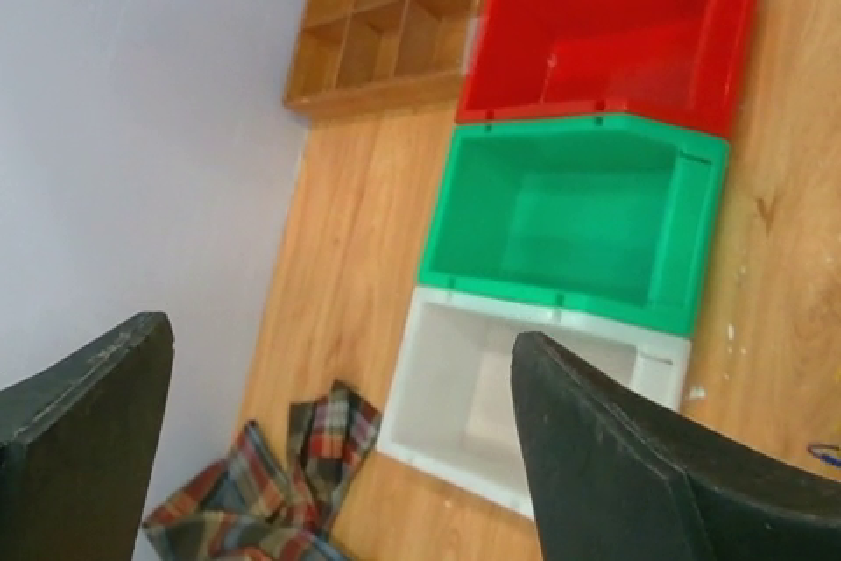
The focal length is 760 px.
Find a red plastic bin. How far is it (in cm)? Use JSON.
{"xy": [615, 32], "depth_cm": 56.1}
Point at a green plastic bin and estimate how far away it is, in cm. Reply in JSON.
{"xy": [573, 218], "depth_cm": 55.0}
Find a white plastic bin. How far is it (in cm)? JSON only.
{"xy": [451, 411], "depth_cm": 56.2}
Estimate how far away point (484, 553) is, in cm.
53.5
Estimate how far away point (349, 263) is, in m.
0.734
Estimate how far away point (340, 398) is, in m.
0.670
